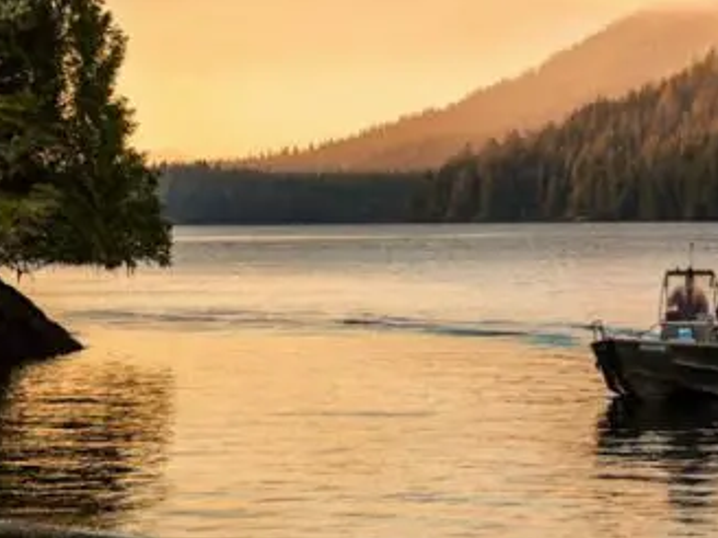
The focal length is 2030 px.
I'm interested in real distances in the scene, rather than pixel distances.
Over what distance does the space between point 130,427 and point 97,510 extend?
15048 millimetres

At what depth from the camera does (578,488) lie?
39.1 meters

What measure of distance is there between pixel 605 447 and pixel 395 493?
9.94 m

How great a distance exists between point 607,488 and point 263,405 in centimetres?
1980

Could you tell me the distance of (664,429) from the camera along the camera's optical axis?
5073 centimetres

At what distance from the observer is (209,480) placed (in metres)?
39.7

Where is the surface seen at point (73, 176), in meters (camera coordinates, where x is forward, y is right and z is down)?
(69.96, -9.85, -3.21)

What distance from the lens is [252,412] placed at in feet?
181

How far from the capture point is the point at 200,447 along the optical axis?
45.7 m

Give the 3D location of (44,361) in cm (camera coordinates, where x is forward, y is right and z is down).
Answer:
(7579, -1169, 345)

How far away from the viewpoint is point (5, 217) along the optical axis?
58.2m

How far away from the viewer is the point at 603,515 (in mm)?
35334

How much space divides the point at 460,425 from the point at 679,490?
13.8 meters

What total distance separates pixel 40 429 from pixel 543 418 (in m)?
13.7

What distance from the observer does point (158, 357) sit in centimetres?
7994

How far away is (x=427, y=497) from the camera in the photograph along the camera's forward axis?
123 ft

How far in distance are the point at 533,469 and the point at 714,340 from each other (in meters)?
15.9

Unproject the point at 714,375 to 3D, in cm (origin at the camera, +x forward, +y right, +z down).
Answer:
(5600, 976, 290)
